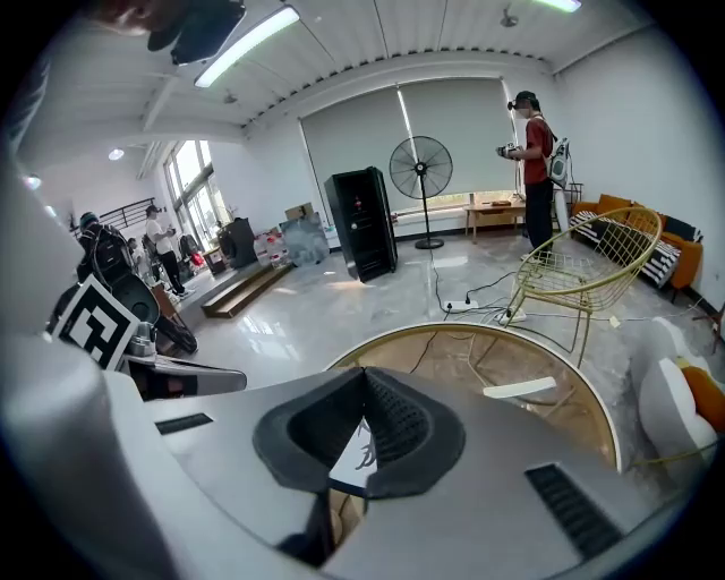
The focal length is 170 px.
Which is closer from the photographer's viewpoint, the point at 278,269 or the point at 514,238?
the point at 514,238

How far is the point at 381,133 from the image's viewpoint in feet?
7.351

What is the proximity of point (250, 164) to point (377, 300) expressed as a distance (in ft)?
12.512

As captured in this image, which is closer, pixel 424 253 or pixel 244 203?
pixel 424 253

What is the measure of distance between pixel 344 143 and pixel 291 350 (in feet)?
10.369

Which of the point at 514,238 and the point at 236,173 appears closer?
the point at 514,238

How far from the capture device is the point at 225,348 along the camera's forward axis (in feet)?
4.189

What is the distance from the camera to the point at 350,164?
261.2cm

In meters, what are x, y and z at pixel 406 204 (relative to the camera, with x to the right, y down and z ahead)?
(0.768, -1.379, 2.747)

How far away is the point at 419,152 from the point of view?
1787mm

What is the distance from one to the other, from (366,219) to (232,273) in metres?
2.574

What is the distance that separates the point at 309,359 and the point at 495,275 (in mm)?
1622

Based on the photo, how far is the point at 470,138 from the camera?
75.94 inches

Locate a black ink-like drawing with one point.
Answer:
[356,453]

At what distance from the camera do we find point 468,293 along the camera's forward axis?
1183 mm

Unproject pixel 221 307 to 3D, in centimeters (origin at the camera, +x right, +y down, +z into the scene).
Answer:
(-182.1, 29.5, 188.3)

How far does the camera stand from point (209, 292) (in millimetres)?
2028

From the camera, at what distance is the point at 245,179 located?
2.955 m
